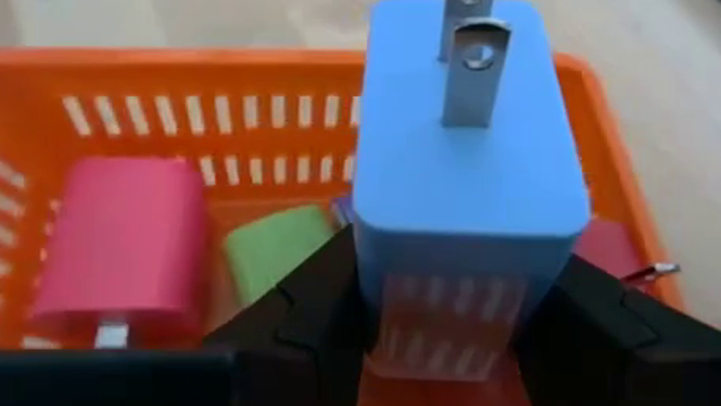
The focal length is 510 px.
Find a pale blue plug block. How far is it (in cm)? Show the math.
Location: (468, 198)
Edges: (358, 145), (579, 165)
Apparent span = √((579 - 358)² + (165 - 145)²) = 222 px
Physical span ≈ 2.8 cm
Depth = focal length × physical span / apparent span = 510 × 2.8 / 222 = 6.4 cm
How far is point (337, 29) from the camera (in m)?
0.206
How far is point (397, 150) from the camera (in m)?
0.065
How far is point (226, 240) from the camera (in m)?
0.135
